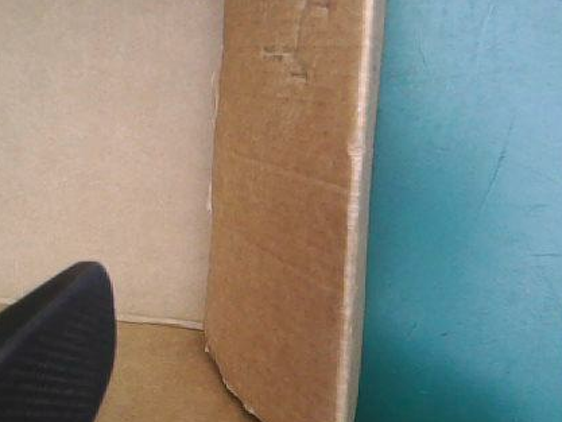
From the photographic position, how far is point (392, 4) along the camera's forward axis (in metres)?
0.281

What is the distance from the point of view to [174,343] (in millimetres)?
295

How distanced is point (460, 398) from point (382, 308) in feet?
0.166

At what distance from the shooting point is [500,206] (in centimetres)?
28.3

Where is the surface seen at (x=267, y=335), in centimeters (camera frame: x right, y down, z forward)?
(-0.4, 4.1, 23.1)

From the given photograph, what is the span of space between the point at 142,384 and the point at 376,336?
0.101m

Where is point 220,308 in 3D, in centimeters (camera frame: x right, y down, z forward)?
(-2.3, 3.7, 26.9)

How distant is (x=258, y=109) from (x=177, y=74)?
0.078 meters

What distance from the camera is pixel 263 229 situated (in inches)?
9.24

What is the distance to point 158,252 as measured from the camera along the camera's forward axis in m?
0.311

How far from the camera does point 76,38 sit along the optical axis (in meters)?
0.306

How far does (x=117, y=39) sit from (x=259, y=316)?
0.148m

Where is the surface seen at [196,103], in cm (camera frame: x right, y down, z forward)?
(-3.8, -4.9, 30.0)

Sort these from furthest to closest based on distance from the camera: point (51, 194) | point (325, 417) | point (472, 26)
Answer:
point (51, 194) → point (472, 26) → point (325, 417)

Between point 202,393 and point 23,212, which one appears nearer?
point 202,393

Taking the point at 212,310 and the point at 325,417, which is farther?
the point at 212,310

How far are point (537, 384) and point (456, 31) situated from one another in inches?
6.11

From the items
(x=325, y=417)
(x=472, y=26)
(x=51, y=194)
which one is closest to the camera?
(x=325, y=417)

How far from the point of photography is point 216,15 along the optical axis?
29.4 centimetres

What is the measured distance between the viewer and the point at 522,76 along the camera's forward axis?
0.275 meters

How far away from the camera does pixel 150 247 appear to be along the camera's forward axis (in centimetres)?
31.1

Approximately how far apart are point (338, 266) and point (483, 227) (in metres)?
0.116
